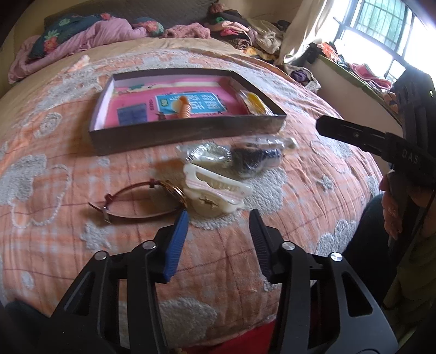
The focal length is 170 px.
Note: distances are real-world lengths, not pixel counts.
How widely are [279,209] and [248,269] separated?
8.5 cm

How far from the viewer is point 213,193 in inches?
6.24

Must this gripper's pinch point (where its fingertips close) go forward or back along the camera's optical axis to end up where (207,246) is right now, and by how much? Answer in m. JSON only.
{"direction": "forward", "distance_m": 0.019}

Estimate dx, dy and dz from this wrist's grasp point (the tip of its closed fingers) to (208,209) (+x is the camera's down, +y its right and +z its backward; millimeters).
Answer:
(1, -9, -36)

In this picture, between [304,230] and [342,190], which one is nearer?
[304,230]

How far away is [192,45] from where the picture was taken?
31.72 inches

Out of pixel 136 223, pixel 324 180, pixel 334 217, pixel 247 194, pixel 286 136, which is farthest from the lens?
pixel 286 136

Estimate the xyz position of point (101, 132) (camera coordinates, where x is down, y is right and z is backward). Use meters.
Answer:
(-0.048, -0.134, -0.156)

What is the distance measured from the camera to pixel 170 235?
86mm

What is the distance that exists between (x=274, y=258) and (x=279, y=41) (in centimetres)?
198.1

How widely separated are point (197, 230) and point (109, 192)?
0.338ft

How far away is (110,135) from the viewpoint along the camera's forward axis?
164 millimetres

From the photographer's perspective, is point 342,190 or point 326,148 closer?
point 342,190

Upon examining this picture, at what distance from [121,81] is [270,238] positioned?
1.315 feet

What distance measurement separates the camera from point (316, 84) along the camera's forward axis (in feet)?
4.071

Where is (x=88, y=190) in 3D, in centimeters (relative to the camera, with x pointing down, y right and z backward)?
(1.9, -14.6, -14.7)

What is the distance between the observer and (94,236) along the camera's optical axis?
0.404 ft

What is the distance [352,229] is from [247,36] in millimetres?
1811

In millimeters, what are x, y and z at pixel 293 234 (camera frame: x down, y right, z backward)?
(72, 90, -176)

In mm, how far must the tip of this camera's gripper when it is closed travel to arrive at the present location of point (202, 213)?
42

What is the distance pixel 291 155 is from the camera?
10.42 inches

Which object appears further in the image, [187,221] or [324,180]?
[324,180]

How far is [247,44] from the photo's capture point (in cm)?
129.7

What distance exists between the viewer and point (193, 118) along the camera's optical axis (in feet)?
0.649

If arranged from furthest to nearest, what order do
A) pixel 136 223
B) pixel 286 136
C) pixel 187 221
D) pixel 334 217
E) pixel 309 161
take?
pixel 286 136 → pixel 309 161 → pixel 334 217 → pixel 136 223 → pixel 187 221

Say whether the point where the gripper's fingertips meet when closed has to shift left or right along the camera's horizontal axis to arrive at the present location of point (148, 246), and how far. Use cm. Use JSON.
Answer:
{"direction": "left", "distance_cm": 3.5}

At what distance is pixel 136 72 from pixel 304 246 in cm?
44.3
